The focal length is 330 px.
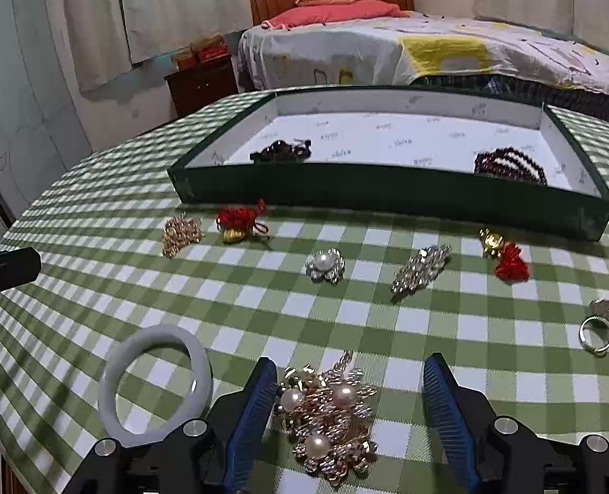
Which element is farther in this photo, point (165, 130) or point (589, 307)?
point (165, 130)

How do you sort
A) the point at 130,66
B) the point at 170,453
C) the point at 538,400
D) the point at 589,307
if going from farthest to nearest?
the point at 130,66 → the point at 589,307 → the point at 538,400 → the point at 170,453

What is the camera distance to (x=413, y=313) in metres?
0.147

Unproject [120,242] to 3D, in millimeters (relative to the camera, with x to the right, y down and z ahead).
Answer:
(-164, -8, 256)

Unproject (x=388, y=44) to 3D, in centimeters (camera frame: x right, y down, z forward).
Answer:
(14.5, -40.0, 53.3)

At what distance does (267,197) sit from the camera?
237 millimetres

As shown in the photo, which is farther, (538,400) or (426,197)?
(426,197)

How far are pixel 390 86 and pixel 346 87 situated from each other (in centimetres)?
5.3

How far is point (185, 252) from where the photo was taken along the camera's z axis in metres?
0.222

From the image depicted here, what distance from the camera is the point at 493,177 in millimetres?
160

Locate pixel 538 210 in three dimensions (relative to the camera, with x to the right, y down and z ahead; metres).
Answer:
(0.139, -0.026, 0.160)

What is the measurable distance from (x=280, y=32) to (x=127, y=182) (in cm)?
146.4

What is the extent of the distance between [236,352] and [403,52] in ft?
1.907

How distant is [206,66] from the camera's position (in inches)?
73.69

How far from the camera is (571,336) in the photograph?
0.114 metres

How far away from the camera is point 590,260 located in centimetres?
14.4

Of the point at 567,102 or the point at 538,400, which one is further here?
the point at 567,102

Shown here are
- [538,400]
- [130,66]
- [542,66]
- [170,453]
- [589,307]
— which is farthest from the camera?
[130,66]

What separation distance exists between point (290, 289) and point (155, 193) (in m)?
0.218

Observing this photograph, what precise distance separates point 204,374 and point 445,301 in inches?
4.75

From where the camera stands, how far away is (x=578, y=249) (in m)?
0.153

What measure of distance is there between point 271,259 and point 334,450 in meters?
0.118

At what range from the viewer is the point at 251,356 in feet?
0.483
